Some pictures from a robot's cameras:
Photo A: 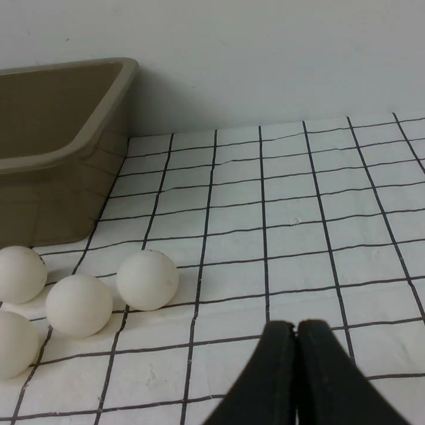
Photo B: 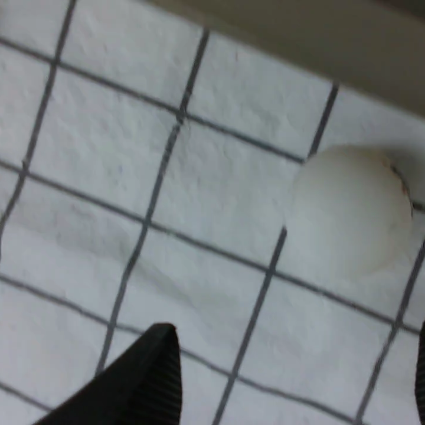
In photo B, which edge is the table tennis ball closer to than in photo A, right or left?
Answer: right
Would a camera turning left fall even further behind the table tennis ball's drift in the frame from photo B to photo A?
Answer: no
